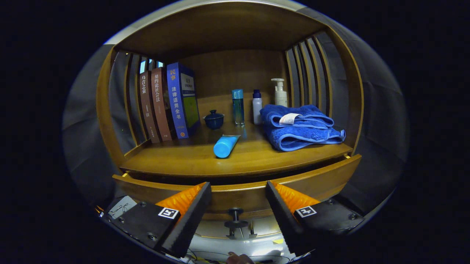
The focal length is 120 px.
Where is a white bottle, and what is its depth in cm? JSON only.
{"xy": [281, 94], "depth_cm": 38.2}
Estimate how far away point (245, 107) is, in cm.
49.4
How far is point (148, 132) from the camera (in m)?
0.307
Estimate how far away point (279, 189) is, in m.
0.112
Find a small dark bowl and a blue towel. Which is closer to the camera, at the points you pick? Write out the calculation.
Small dark bowl: pixel (214, 118), depth ~ 36.5 cm
Blue towel: pixel (314, 120), depth ~ 21.6 cm
Depths: 21.6 < 36.5
Closer: blue towel
